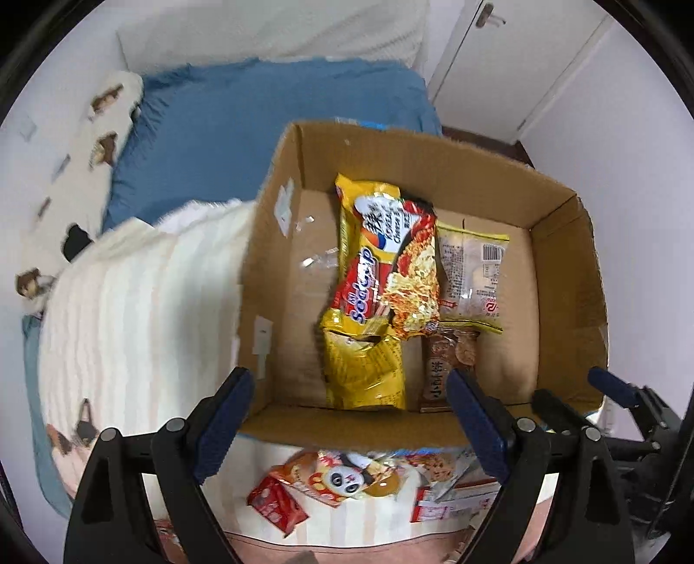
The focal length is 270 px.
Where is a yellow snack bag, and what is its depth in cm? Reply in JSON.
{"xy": [365, 372], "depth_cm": 20.9}
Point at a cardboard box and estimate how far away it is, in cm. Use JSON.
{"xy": [550, 284], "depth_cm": 26.7}
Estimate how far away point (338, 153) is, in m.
0.23
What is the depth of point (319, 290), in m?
0.26
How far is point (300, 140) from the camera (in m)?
0.21
